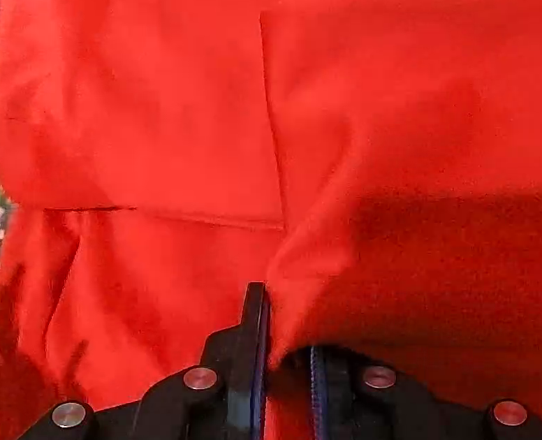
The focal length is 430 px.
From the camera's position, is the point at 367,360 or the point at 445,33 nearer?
the point at 367,360

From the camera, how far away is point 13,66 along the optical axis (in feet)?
0.789

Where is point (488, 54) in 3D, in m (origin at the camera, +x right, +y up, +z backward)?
(0.069, 0.051, -0.116)

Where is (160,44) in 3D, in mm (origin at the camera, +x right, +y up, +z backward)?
(-51, 79, -180)

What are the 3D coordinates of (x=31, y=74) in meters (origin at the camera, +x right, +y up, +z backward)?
(-0.157, 0.090, -0.236)

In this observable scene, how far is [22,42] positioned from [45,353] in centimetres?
19.9

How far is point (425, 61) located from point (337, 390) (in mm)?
103

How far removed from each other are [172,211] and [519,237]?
0.138m

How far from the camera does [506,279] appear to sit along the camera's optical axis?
0.381 ft

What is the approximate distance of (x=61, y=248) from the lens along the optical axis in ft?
0.728

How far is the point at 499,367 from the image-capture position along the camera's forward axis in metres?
0.118

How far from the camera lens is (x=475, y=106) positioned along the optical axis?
0.121 meters

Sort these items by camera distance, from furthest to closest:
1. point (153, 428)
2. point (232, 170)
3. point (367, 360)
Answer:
point (232, 170)
point (367, 360)
point (153, 428)

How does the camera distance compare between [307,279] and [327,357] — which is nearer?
[327,357]

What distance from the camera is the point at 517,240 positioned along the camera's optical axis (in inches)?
4.61

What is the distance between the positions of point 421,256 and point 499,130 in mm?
47

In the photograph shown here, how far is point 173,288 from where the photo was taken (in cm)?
18.2

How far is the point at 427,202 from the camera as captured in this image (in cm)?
12.8

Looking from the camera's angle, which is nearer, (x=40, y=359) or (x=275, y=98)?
(x=275, y=98)

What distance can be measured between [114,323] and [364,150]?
13.5 cm

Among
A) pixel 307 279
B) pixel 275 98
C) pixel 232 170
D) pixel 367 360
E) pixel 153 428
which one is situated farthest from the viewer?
pixel 232 170

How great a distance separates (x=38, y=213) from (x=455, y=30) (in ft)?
0.789

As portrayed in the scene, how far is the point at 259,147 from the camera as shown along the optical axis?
0.544 ft
